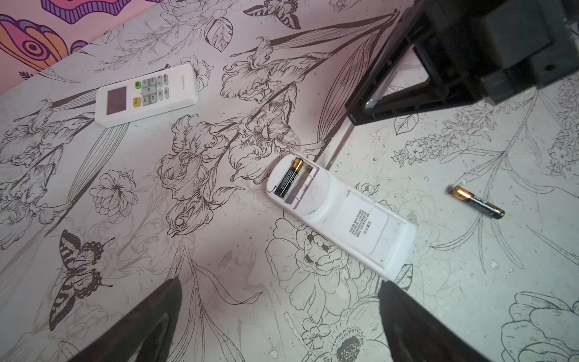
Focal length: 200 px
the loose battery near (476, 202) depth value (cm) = 20
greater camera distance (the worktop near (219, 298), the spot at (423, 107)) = worktop near (219, 298)
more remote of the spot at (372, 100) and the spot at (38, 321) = spot at (38, 321)
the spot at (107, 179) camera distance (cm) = 25
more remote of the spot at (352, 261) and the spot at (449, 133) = spot at (449, 133)
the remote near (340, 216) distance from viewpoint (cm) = 20
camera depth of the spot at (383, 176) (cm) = 22
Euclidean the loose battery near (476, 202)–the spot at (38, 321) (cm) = 45
